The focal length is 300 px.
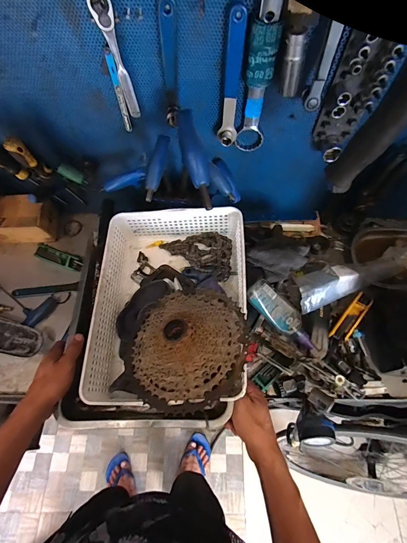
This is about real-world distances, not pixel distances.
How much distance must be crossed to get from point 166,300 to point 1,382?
0.376 metres

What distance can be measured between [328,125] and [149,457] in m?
1.312

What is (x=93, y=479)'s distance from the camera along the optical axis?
1.189 meters

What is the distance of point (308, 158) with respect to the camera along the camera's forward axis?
0.581 meters

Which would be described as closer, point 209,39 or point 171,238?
point 209,39

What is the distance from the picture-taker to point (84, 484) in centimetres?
118.5

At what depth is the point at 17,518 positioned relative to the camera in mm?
1140

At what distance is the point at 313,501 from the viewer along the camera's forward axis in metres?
1.177

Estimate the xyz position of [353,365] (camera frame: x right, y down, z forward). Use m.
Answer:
(0.295, 0.184, 0.587)

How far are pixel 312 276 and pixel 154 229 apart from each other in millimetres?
332

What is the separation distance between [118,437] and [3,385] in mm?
835

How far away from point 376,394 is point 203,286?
0.397m

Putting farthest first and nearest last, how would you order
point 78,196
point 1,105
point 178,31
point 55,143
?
point 78,196 → point 55,143 → point 1,105 → point 178,31

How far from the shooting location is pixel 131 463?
1215 mm

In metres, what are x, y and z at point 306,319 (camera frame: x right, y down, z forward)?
(0.215, 0.100, 0.625)

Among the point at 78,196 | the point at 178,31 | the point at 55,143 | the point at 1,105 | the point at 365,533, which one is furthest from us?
the point at 365,533

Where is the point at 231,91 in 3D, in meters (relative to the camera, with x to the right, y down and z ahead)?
(0.042, -0.274, 0.452)

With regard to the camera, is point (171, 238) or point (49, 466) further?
point (49, 466)

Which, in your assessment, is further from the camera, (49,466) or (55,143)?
(49,466)

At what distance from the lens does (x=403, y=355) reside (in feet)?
1.756

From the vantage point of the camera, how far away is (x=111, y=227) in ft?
1.809

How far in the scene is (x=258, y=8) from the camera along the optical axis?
0.361m

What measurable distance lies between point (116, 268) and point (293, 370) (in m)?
0.382
